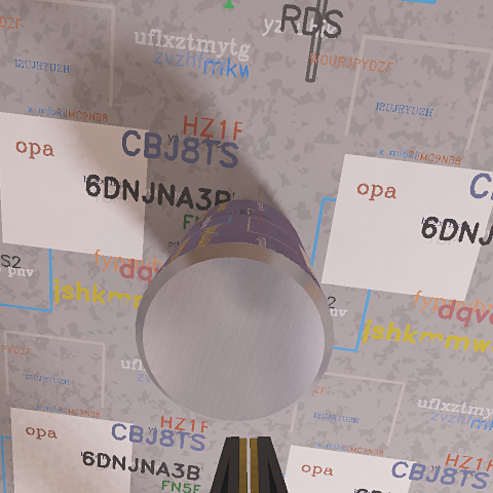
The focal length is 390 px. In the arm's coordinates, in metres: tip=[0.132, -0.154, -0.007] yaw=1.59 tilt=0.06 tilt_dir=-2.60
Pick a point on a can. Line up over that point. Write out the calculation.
Can: at (236, 317)
Spot straight below the gripper: (251, 352)
Offset right in the image ≈ -0.005 m
Offset up in the image ≈ 0.013 m
Image right, in the arm's axes = (cos(yaw), sin(yaw)) = (cos(1.59), sin(1.59)) = (-0.019, 1.000)
Image up, in the arm's axes = (-sin(yaw), cos(yaw)) = (-1.000, -0.019)
Move = offset right × image right + offset up × image up = -0.005 × (-0.019, 1.000) + 0.013 × (-1.000, -0.019) = (-0.013, -0.005) m
Target = tip + move = (0.132, -0.154) + (-0.013, -0.005) = (0.119, -0.159) m
Distance to move = √((-0.013)² + (-0.005)²) = 0.014 m
Already lined up (within 0.02 m)? 0.014 < 0.02, so yes
